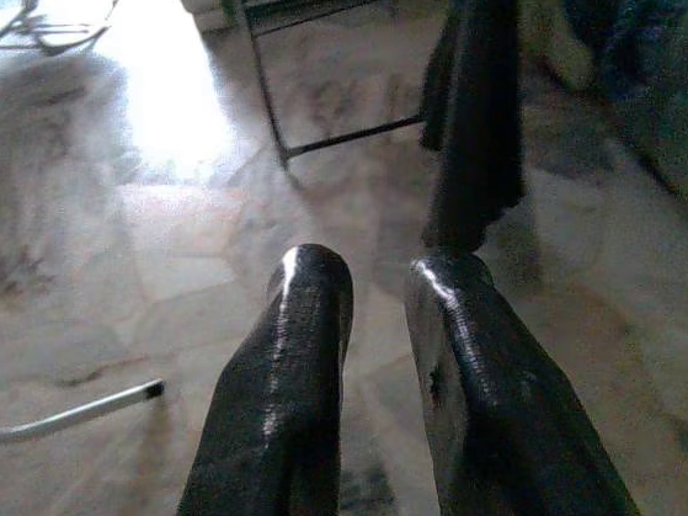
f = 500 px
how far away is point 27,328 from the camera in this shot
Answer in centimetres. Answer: approx. 94.9 centimetres
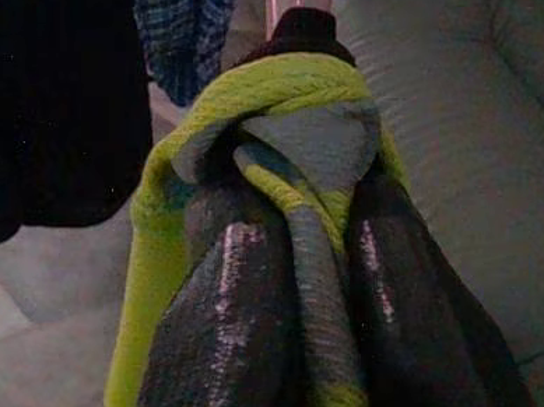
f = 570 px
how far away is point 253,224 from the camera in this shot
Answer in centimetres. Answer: approx. 6.6 centimetres
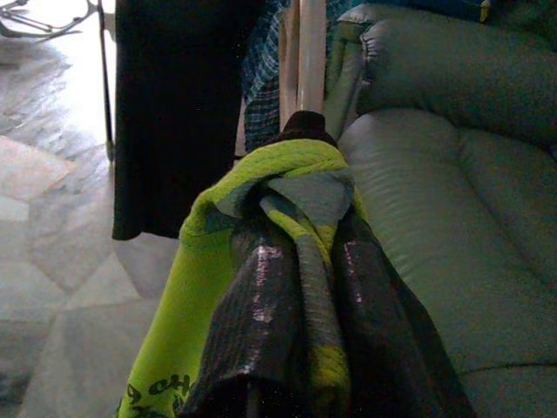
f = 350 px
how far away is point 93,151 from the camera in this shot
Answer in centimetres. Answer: approx. 126.7 centimetres
